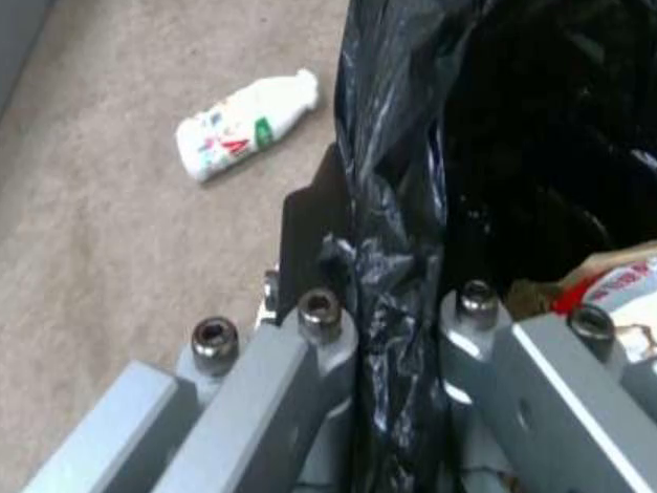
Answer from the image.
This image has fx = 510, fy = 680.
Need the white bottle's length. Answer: Roughly 15.2 centimeters
